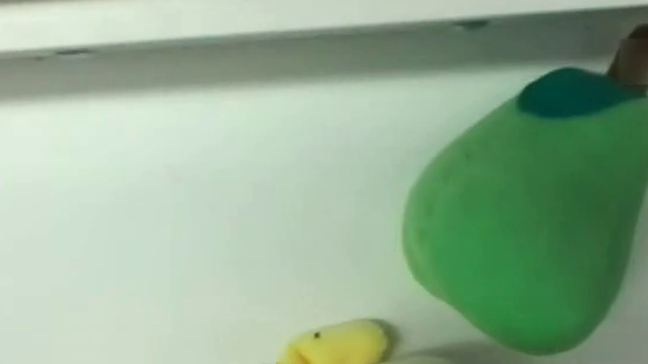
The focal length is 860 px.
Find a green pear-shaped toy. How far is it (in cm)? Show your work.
Pixel: (537, 217)
Endpoints: (447, 145), (644, 204)
Apparent span = √((644 − 447)² + (204 − 145)²) = 206 px
Actual span ≈ 5.6 cm
Distance = focal length × actual span / apparent span = 860 × 5.6 / 206 = 23.4 cm
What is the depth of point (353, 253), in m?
0.278
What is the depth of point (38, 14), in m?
0.170
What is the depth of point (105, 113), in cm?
27.0
